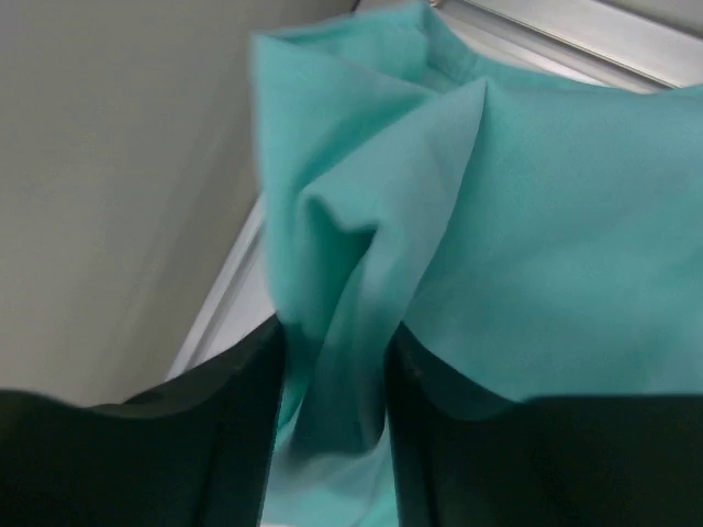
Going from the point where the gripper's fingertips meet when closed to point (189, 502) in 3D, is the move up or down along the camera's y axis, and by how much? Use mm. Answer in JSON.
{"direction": "down", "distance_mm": 19}

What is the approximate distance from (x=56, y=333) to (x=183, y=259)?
7.9 centimetres

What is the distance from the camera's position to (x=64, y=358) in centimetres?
23.6

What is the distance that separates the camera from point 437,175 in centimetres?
13.7

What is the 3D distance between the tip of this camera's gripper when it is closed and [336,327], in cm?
3.6

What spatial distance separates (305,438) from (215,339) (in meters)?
0.17

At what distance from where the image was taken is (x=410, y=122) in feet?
0.45

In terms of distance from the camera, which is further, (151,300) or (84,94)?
(151,300)

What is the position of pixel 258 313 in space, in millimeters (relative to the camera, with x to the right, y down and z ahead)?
(-55, 27, 256)

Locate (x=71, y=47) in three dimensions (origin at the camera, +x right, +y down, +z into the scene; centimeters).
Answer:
(-10.0, -7.9, 15.3)

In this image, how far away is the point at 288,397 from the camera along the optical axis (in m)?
0.13

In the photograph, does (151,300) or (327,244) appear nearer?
(327,244)

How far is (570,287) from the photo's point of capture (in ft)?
0.54

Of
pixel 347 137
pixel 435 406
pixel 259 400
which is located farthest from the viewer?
pixel 347 137

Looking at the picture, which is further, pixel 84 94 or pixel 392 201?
pixel 84 94

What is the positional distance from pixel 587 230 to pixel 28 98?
20.8 cm

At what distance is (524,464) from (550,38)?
20.8 cm

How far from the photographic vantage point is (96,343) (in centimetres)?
25.0

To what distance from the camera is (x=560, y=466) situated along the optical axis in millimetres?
31

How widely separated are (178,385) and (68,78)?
0.14 metres

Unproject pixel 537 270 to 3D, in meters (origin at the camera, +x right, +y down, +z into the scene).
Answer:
(0.072, 0.001, 0.167)

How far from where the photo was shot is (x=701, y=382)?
0.15 meters

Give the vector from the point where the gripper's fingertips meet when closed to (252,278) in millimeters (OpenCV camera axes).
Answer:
(-54, -10, 112)

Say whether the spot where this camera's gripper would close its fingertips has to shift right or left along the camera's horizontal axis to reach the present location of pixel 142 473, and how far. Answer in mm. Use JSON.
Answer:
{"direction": "left", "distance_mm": 19}

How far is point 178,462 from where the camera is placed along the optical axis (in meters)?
0.06

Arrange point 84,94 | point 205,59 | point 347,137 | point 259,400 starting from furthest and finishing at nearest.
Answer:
point 205,59
point 84,94
point 347,137
point 259,400
